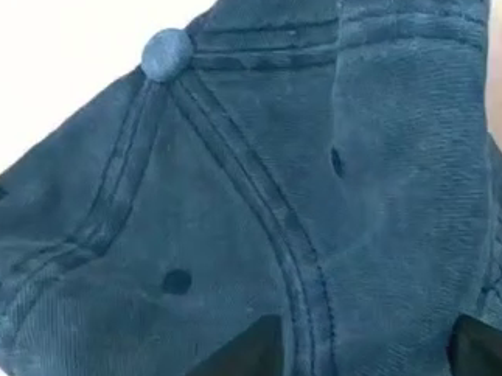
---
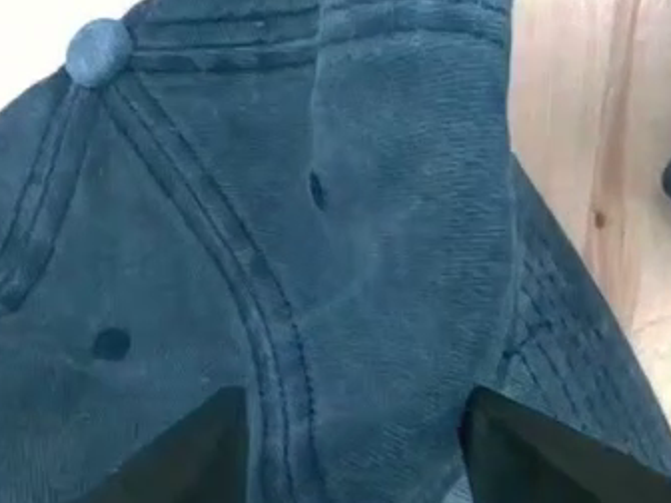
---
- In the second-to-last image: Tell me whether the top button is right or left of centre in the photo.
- left
